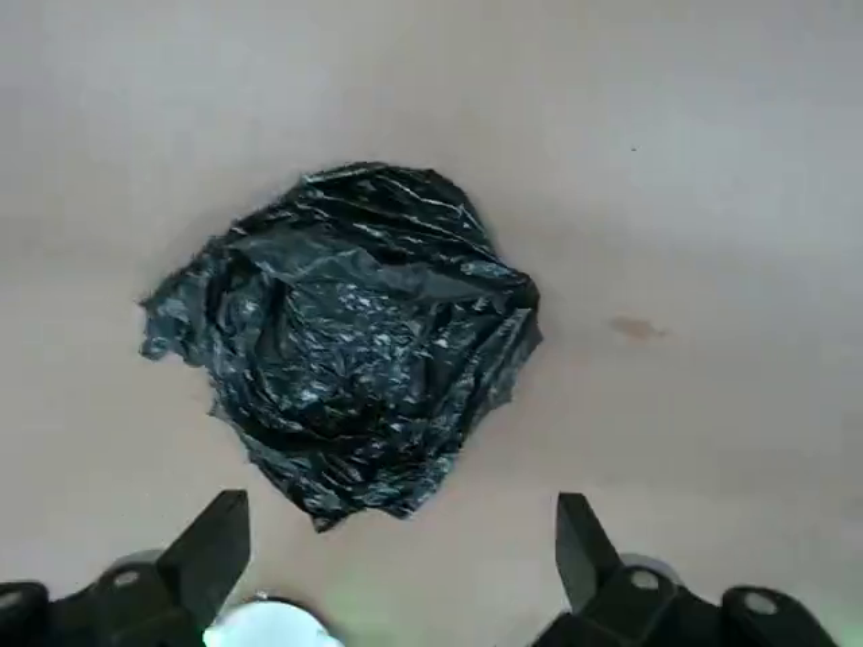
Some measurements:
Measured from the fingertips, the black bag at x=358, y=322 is 0.42m away.
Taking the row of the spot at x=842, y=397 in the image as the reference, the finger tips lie below it.
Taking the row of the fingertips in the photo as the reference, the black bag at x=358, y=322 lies above it.
